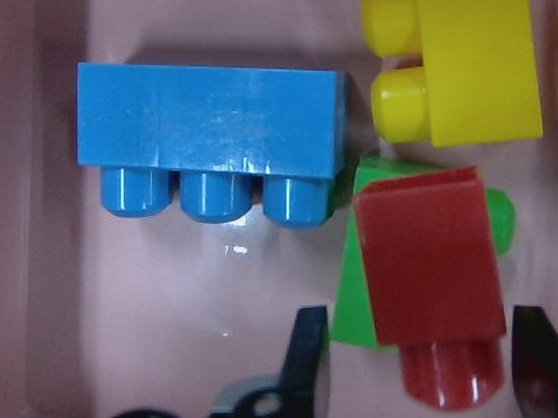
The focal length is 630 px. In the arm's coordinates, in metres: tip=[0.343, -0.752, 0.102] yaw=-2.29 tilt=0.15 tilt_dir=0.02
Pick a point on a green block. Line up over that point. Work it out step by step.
Green block: at (353, 318)
Going straight down, the gripper lands at: (419, 342)
Offset right in the image ≈ -0.026 m
Offset up in the image ≈ -0.013 m (measured in the arm's xy plane; from this camera angle, the point appears above the landing spot)
Image right, in the arm's axes = (cos(yaw), sin(yaw)) = (cos(-2.29), sin(-2.29)) = (-0.659, -0.752)
Image up, in the arm's axes = (-sin(yaw), cos(yaw)) = (0.752, -0.659)
Move = offset right × image right + offset up × image up = -0.026 × (-0.659, -0.752) + (-0.013) × (0.752, -0.659) = (0.007, 0.028) m
Target = tip + move = (0.343, -0.752) + (0.007, 0.028) = (0.350, -0.724) m
Length of the move = √(0.007² + 0.028²) = 0.029 m
Lined up before moving (within 0.02 m)? 0.029 ≥ 0.02, so no
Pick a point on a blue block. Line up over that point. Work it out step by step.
Blue block: at (221, 128)
Going straight down, the gripper lands at: (419, 342)
Offset right in the image ≈ -0.072 m
Offset up in the image ≈ 0.054 m
Image right, in the arm's axes = (cos(yaw), sin(yaw)) = (cos(-2.29), sin(-2.29)) = (-0.659, -0.752)
Image up, in the arm's axes = (-sin(yaw), cos(yaw)) = (0.752, -0.659)
Move = offset right × image right + offset up × image up = -0.072 × (-0.659, -0.752) + 0.054 × (0.752, -0.659) = (0.088, 0.019) m
Target = tip + move = (0.343, -0.752) + (0.088, 0.019) = (0.431, -0.733) m
Length of the move = √(0.088² + 0.019²) = 0.090 m
Lined up before moving (within 0.02 m)? 0.090 ≥ 0.02, so no
